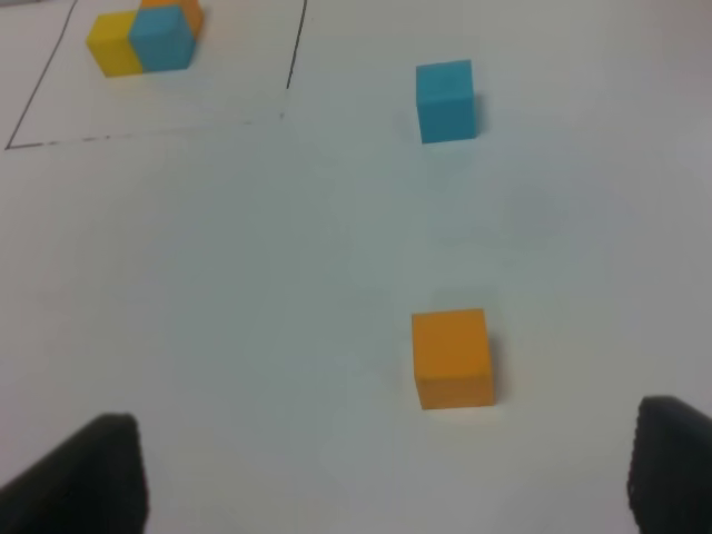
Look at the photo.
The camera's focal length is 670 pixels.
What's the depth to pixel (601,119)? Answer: 0.482 m
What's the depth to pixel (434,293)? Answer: 0.420 m
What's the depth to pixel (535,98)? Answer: 0.508 m
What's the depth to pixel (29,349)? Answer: 0.456 m
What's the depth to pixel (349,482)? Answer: 0.358 m
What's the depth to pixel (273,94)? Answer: 0.575 m
